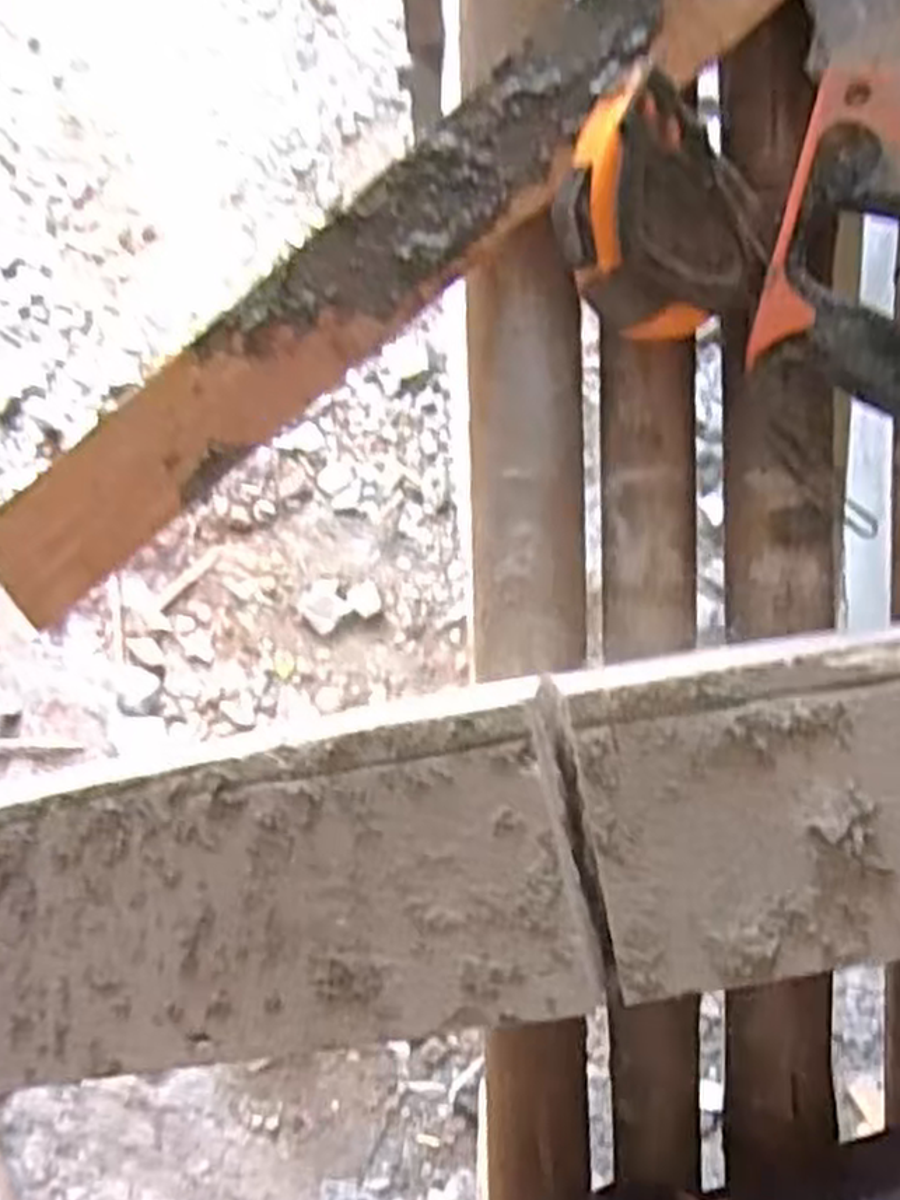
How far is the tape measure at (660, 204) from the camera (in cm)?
44.7
